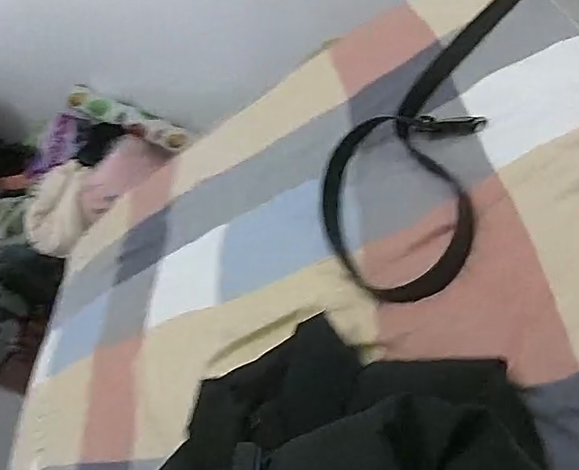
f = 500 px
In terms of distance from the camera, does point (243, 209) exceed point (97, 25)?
no

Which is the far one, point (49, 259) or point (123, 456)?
point (49, 259)

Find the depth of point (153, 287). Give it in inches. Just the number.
34.8

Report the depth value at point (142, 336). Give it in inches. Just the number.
32.3

